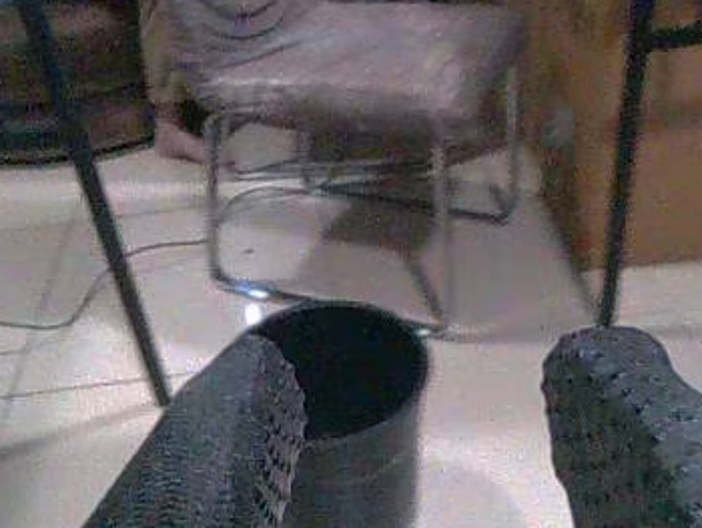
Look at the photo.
Input: Determine the distance from the spot at pixel (382,390) to the spot at pixel (646,406). Use millimetres.
Output: 948 mm
Input: What distance is there between the spot at pixel (341,97) and the spot at pixel (235,107)? Use millimetres.
Output: 174 mm
Input: From the camera, how far is the spot at pixel (341,97)? Use millimetres.
Output: 1122 mm
